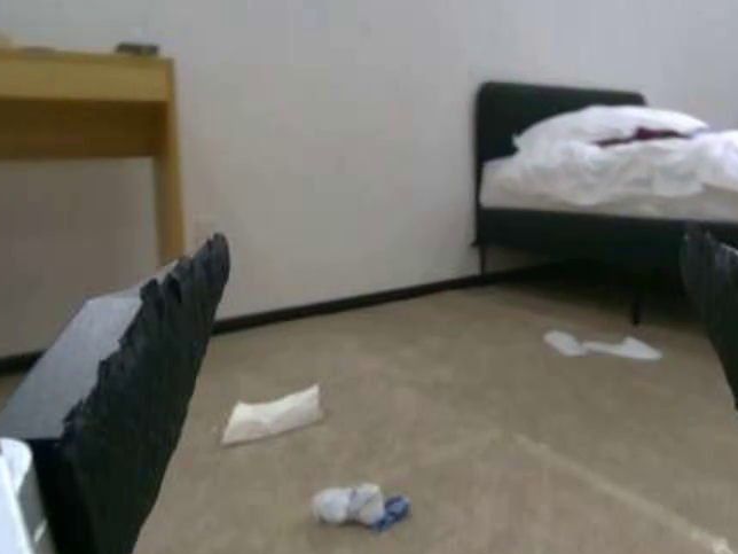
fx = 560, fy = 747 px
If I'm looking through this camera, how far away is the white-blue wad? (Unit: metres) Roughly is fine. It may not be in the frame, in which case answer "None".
roughly 1.1 metres
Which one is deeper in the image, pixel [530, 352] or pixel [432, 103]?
pixel [432, 103]
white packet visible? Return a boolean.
true
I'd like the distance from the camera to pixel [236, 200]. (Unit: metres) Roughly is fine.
roughly 2.5 metres
